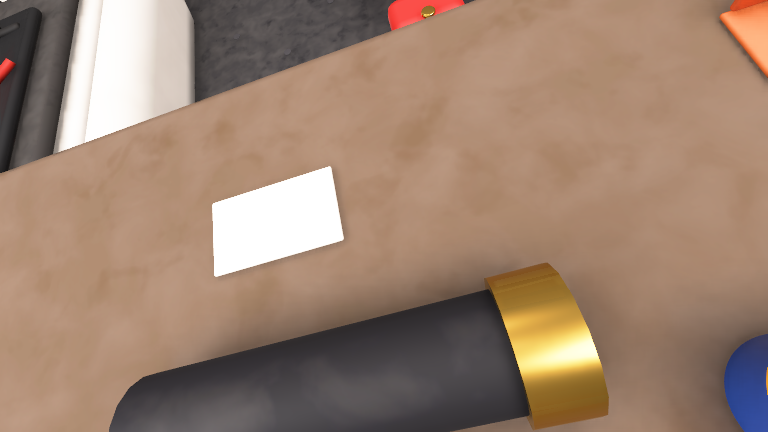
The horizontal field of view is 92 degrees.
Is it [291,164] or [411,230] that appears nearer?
[411,230]

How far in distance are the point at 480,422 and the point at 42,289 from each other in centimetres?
35.4

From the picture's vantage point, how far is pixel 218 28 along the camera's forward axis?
1377mm

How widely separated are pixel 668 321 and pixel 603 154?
0.103 m

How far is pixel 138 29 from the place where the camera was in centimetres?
107.7

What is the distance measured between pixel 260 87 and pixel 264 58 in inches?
42.17

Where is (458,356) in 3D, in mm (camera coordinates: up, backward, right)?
(-60, -160, 32)

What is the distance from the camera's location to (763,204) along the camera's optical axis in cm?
20.5

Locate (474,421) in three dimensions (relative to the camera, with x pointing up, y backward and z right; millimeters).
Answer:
(-90, -164, 40)

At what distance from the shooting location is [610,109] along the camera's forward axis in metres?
0.244

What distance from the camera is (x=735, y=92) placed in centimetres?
22.9

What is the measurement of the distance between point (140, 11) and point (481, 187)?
131.0 centimetres

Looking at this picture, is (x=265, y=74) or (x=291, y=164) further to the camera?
(x=265, y=74)

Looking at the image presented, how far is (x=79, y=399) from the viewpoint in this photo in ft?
0.863

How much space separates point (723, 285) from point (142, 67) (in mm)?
1282

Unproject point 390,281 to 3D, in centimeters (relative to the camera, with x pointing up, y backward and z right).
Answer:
(-4.2, -23.9, 0.4)

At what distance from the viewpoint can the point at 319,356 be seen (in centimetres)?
17.8

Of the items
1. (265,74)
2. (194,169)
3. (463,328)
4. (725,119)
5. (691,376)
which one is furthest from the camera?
(265,74)

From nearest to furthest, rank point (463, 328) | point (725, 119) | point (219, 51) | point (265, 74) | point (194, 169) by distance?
point (463, 328), point (725, 119), point (194, 169), point (265, 74), point (219, 51)

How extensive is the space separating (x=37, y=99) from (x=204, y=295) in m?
0.952

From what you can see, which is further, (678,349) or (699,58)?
(699,58)

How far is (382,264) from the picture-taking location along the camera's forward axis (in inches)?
9.63

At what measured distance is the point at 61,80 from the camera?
901 mm
